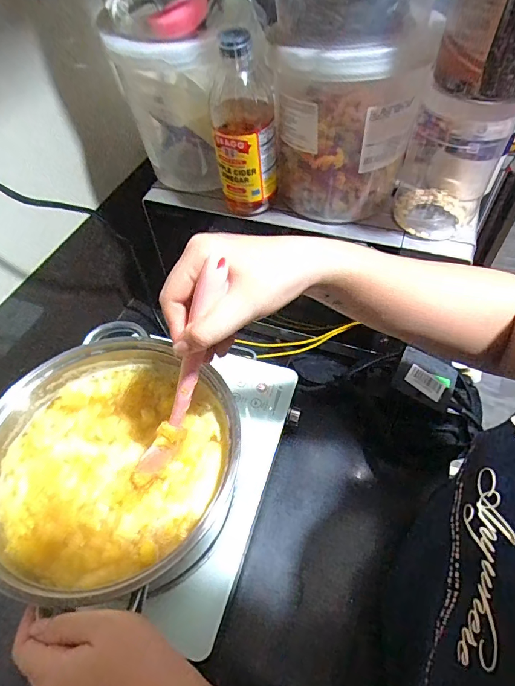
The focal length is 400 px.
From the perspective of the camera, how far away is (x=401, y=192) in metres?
0.506

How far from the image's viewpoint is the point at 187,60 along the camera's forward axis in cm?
40.3

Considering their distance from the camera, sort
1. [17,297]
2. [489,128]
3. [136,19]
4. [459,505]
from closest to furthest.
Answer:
[459,505] → [489,128] → [136,19] → [17,297]

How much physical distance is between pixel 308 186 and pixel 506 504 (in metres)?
0.377

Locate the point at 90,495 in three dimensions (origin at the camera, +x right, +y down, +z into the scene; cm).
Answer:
(-16.4, 15.0, 39.2)

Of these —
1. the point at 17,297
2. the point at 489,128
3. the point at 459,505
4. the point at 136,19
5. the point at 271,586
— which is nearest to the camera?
the point at 459,505

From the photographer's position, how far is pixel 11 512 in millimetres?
381

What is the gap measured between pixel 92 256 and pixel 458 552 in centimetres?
63.5

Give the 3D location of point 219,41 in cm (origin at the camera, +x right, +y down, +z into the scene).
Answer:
(-3.6, -28.3, 37.5)

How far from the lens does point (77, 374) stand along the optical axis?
0.472 metres

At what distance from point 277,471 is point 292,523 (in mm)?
70

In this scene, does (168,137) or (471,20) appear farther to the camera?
(168,137)

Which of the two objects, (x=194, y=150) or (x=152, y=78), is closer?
(x=152, y=78)

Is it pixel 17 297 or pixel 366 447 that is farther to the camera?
pixel 17 297

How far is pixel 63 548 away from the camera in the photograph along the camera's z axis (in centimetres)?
36.3

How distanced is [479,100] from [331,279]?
0.208m

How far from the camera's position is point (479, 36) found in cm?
30.0

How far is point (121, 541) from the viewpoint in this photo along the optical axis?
1.202 feet

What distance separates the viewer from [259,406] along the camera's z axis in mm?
562

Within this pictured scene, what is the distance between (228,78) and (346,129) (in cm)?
15.1

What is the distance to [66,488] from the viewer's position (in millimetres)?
393

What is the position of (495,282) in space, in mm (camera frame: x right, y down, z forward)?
(206, -52, 347)

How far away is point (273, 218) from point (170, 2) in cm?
23.4
